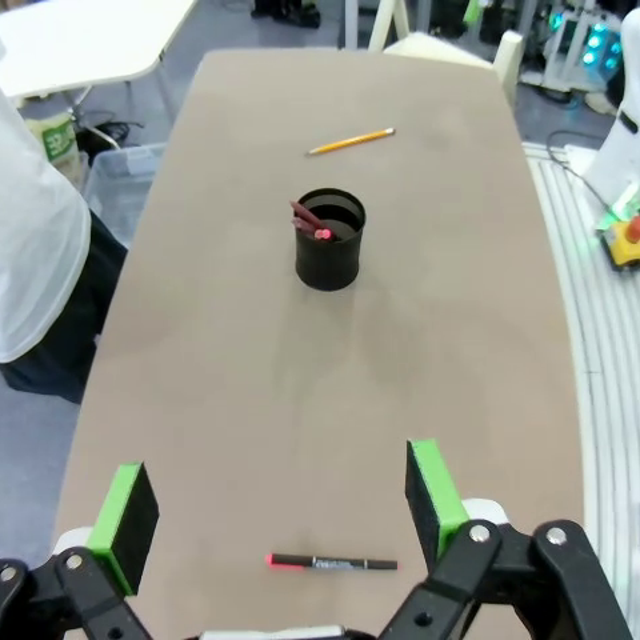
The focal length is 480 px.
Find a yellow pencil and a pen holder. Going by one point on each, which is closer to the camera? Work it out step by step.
Yellow pencil: pixel (386, 132), depth ~ 72.2 cm
Pen holder: pixel (327, 263), depth ~ 55.0 cm
Comparison: 55.0 < 72.2
Closer to the camera: pen holder
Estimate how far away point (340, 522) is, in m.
0.472
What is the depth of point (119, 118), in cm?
227.4
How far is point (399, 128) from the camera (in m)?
0.732
